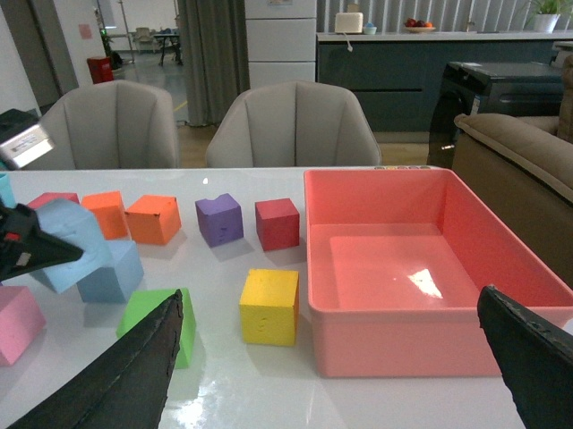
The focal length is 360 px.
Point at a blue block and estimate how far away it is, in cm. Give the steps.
Location: (112, 283)
Endpoints: (95, 301), (136, 246)
Size in the image = sqrt((136 - 95)^2 + (301 - 246)^2) = 69 px
Actual size ≈ 8.8 cm
Depth = focal length * actual size / size in the image = 360 * 8.8 / 69 = 45.9 cm
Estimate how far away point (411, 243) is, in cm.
58.0
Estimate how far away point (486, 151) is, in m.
1.45
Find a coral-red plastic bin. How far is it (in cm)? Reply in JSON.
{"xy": [406, 246], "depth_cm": 57.5}
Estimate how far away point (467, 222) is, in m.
0.52
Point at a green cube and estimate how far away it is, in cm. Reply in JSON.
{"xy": [144, 301], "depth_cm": 38.1}
